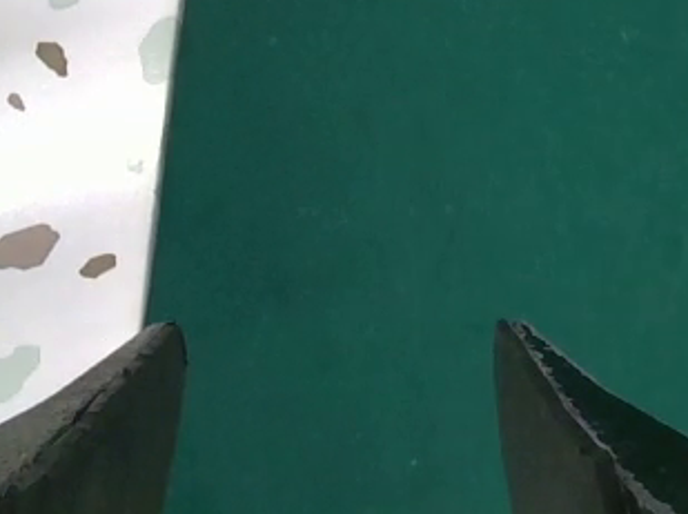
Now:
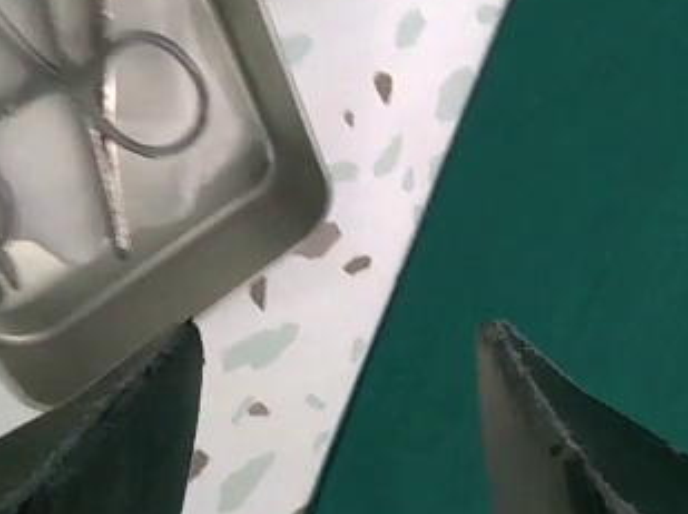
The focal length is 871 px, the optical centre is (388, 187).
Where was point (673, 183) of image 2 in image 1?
[523, 105]
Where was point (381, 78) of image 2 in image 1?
[47, 49]
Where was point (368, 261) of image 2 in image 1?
[112, 259]
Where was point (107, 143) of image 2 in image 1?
out of view
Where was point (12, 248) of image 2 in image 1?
out of view
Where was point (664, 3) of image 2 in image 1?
out of view
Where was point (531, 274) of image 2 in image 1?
[354, 239]
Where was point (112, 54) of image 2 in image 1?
out of view
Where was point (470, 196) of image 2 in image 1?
[230, 164]
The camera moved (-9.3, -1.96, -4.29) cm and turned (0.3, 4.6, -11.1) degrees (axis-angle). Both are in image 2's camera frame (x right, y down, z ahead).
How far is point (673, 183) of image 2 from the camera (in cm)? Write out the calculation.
Match in image 1: (523, 105)
Lens distortion: small
With the camera's turn undone = (523, 105) rotated by (-0.3, -4.6, 11.1) degrees = (465, 131)
Shift in x = 465 − 673 = -208 px
Pixels from centre = 465 − 388 = 77 px
Depth = (focal length × move right − pixels from centre × move ahead) ÷ shift = (871 × (-9.3) − 77 × (-4.29)) ÷ (-208) = (-8100.3 − (-330.33)) ÷ (-208) = -7769.97 ÷ (-208) = 37.4 cm
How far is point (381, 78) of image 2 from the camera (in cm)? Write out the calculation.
Match in image 1: (47, 49)
Lens distortion: small
With the camera's turn undone = (47, 49) rotated by (-0.3, -4.6, 11.1) degrees = (-1, -23)
Shift in x = -1 − 381 = -382 px
Pixels from centre = -1 − 388 = -389 px
Depth = (focal length × move right − pixels from centre × move ahead) ÷ shift = (871 × (-9.3) − (-389) × (-4.29)) ÷ (-382) = (-8100.3 − 1668.81) ÷ (-382) = -9769.11 ÷ (-382) = 25.6 cm
